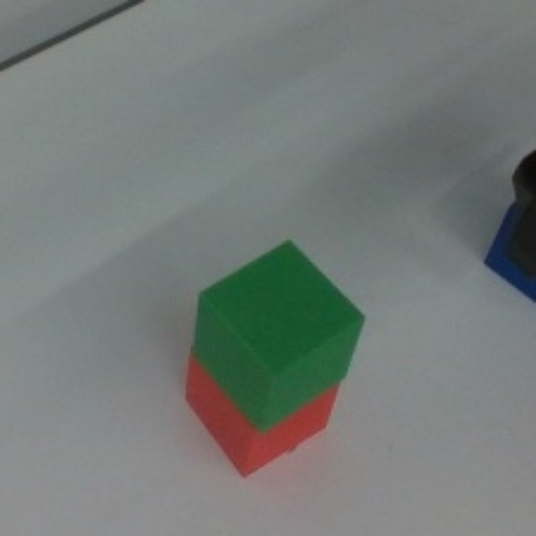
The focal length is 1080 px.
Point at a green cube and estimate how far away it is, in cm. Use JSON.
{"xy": [277, 325], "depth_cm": 44.0}
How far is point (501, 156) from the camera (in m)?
0.65
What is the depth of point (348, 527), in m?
0.49
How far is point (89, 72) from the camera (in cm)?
67.5
